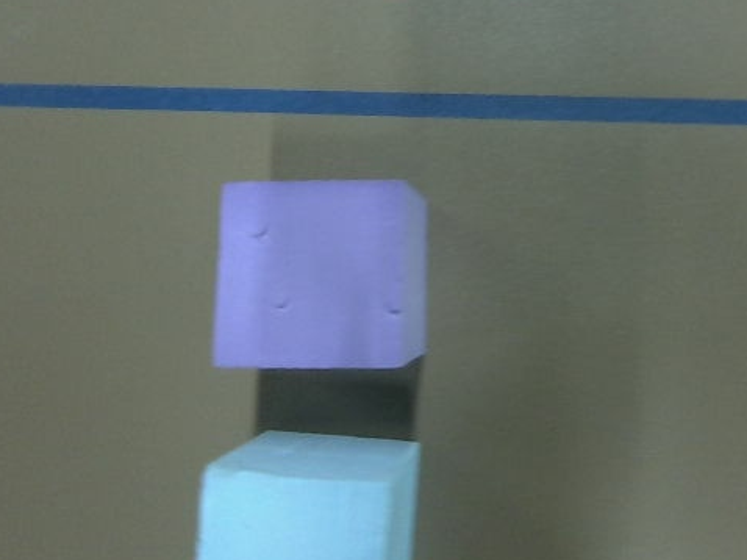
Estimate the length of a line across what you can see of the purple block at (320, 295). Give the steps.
Physical size ≈ 6.1 cm
Edge pixels: (320, 182), (320, 368)
Apparent size = 368 - 182 = 186 px
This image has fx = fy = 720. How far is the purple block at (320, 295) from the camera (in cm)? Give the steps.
Distance from the camera = focal length * physical size / apparent size = 720 * 6.1 / 186 = 23.6 cm
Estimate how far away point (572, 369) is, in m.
0.29
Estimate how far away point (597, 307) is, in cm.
29.1
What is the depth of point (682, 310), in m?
0.29
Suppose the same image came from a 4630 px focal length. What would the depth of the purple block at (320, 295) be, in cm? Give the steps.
Distance from the camera = focal length * physical size / apparent size = 4630 * 6.1 / 186 = 151.8 cm
